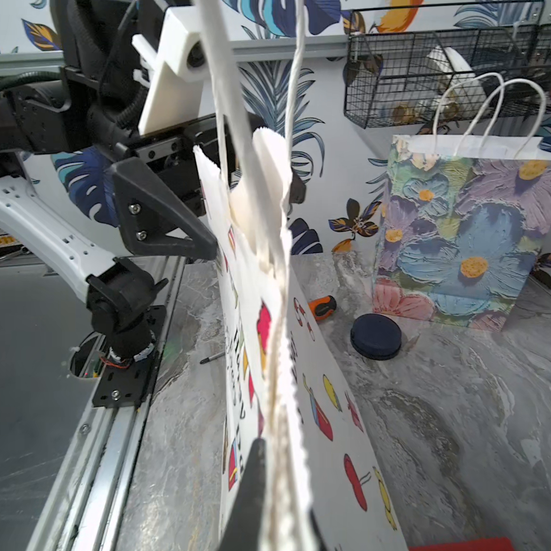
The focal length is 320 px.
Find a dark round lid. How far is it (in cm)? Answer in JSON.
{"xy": [376, 334], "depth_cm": 51.8}
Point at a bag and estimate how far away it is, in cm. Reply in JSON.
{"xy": [473, 198], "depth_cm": 44.6}
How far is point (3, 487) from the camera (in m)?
0.37
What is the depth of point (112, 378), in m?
0.48
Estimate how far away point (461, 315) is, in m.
0.54
